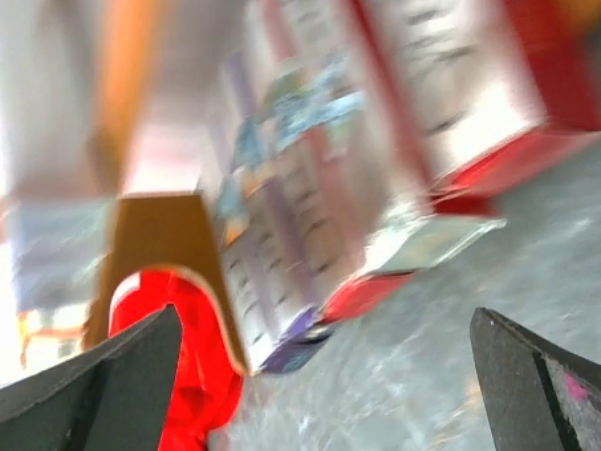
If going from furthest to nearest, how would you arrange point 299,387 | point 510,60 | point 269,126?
point 299,387, point 269,126, point 510,60

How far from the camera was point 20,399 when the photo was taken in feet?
0.282

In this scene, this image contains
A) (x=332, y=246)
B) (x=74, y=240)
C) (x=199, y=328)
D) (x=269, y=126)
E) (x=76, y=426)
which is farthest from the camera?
(x=199, y=328)

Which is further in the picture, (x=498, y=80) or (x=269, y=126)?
(x=269, y=126)

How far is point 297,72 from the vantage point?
0.269 meters

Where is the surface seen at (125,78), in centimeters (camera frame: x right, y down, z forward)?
(-6.2, -5.2, 19.0)

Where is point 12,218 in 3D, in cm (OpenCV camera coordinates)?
(-10.6, -0.2, 19.7)

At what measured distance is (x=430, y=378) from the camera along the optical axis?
0.948 ft

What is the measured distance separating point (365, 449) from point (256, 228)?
0.564ft

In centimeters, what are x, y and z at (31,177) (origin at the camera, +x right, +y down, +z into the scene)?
(-10.1, -1.8, 20.2)

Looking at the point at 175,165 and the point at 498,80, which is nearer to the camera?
the point at 498,80

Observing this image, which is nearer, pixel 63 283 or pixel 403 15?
pixel 403 15

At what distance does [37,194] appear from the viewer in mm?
199

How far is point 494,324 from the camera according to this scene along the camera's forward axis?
0.415ft

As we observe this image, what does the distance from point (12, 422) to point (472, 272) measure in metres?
0.222

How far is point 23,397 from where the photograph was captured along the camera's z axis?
0.087 m

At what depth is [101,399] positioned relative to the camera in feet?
0.325

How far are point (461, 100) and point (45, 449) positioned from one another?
14.7cm

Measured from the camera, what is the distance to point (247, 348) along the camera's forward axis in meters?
0.346

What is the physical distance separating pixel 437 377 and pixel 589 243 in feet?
0.395

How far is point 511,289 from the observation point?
23.6 cm

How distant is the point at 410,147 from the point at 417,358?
153mm

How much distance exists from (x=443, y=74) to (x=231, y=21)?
11.61 inches
